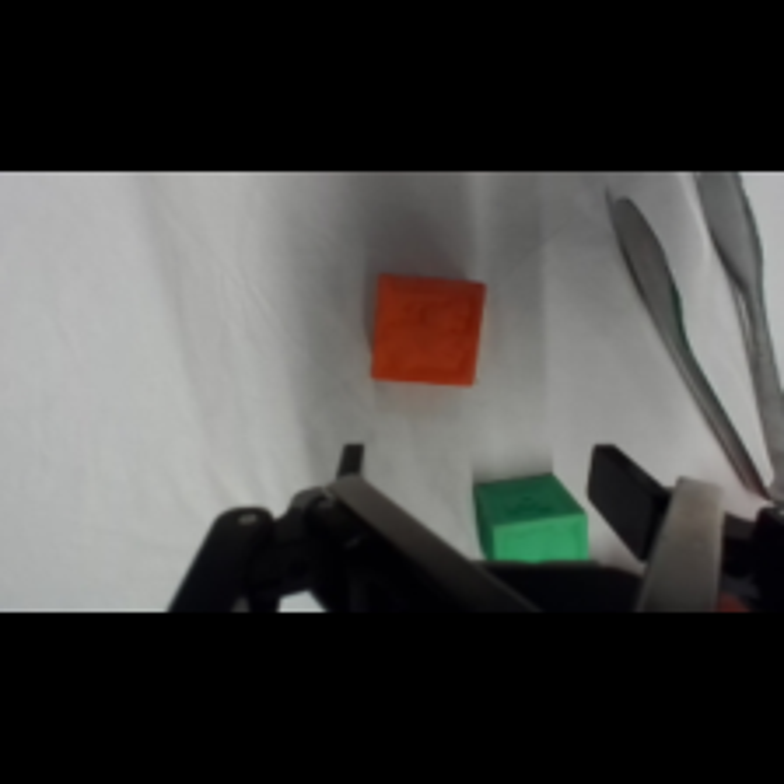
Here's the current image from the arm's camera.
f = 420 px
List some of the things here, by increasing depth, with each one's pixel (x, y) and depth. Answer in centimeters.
- orange cube: [425, 330]; 22.2 cm
- green cube: [537, 519]; 25.0 cm
- metal knife: [733, 229]; 25.9 cm
- metal knife: [642, 250]; 26.0 cm

